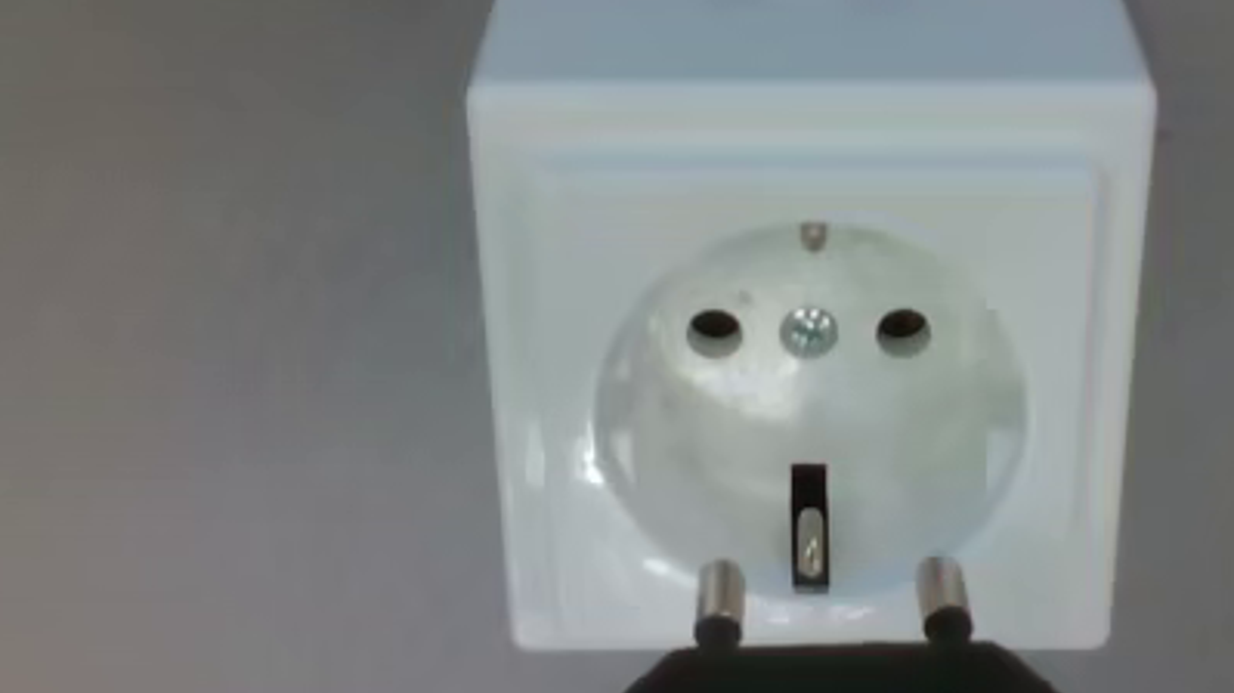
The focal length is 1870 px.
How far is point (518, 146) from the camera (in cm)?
16.0
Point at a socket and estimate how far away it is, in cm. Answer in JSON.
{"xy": [811, 187], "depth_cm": 16.1}
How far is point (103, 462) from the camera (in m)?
0.231
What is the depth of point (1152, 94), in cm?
16.2
